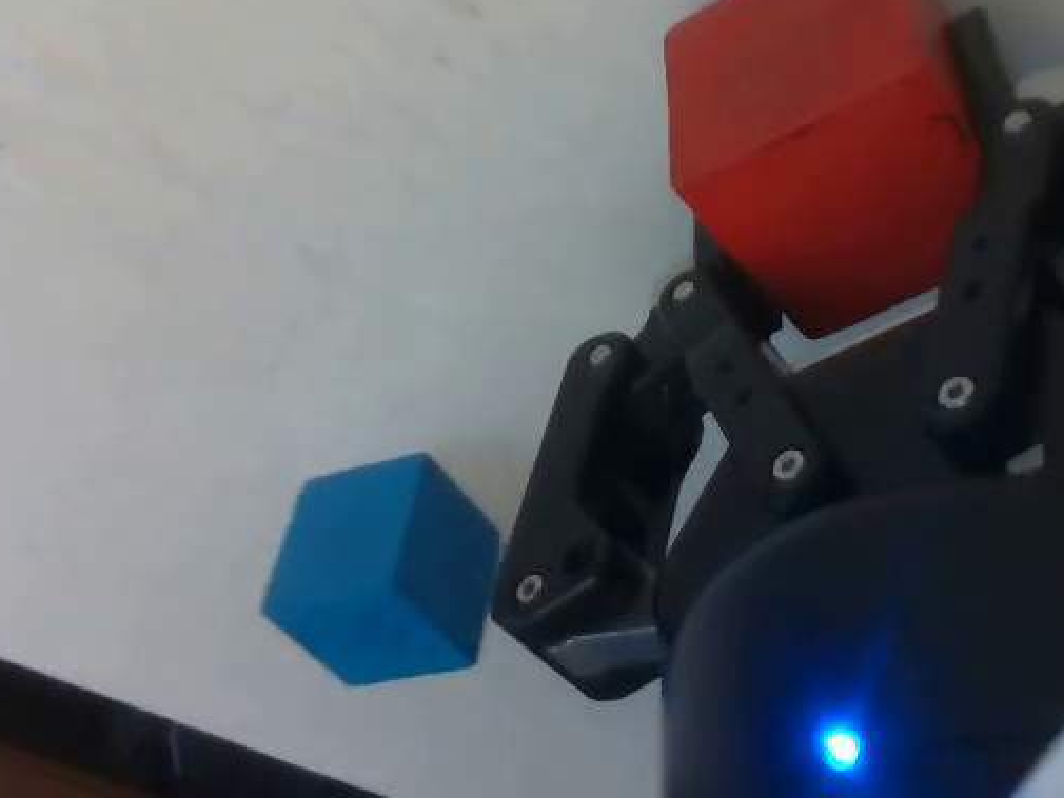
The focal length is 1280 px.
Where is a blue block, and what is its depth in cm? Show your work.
Location: (386, 565)
Edges: (358, 683), (410, 455)
Size in pixels = sqrt((410 - 358)**2 + (683 - 455)**2) = 234 px
Real size ~ 7.6 cm
Depth = focal length * real size / size in pixels = 1280 * 7.6 / 234 = 41.6 cm
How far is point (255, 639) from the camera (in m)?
0.51
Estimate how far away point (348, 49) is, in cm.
29.9
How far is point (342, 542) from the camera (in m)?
0.40
